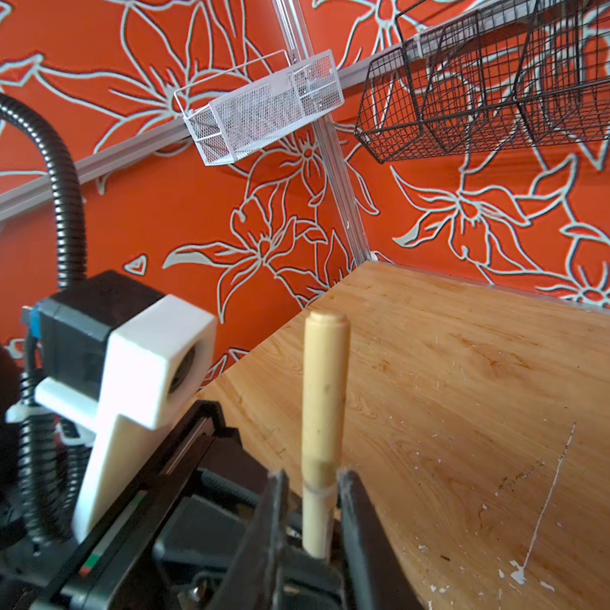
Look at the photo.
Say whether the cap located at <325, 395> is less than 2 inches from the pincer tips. yep
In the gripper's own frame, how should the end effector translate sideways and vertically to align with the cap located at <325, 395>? 0.2 inches to the right, 0.8 inches up
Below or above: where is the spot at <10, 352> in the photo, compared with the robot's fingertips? above
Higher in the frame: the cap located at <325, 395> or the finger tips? the cap located at <325, 395>
